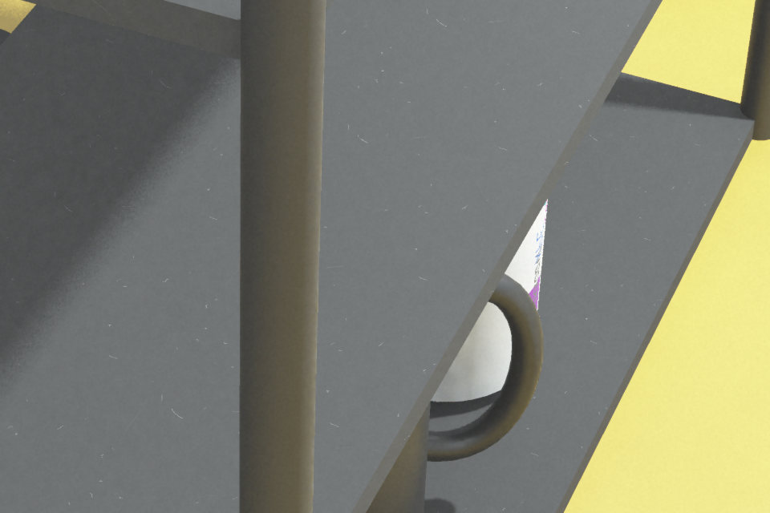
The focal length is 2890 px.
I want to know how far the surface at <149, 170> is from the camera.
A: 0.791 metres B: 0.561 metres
A
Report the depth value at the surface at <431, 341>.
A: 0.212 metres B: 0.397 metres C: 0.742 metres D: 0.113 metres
C
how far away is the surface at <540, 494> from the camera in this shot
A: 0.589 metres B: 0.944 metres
B
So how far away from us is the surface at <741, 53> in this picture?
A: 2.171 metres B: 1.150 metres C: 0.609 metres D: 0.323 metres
B
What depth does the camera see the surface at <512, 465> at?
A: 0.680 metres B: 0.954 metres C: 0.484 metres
B
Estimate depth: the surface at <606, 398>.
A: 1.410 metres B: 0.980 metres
B
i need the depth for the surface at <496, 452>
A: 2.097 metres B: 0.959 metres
B
